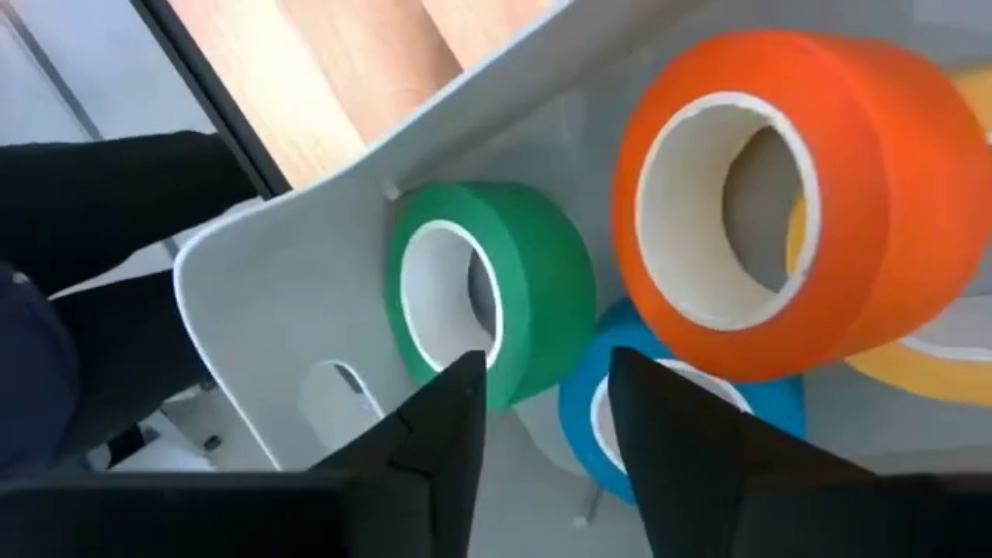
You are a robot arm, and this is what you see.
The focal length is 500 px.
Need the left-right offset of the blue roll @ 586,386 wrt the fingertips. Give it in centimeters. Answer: From here, 1.4 cm right.
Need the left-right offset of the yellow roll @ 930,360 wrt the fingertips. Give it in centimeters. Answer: From here, 8.0 cm right.
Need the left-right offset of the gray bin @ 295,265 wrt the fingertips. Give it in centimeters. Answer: From here, 6.2 cm left.
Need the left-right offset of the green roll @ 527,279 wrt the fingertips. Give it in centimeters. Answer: From here, 0.3 cm left.
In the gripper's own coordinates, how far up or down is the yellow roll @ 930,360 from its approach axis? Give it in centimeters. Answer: 0.4 cm up in the tool frame.
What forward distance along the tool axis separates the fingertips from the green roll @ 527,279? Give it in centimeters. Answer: 2.1 cm more.
